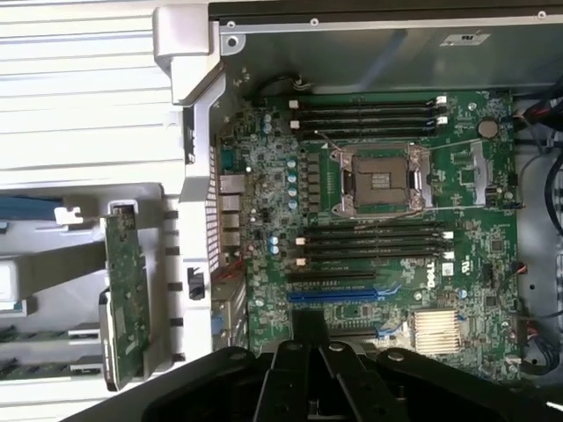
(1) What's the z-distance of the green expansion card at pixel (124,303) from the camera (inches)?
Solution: About 12.5 inches
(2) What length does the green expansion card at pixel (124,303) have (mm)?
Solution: About 162 millimeters
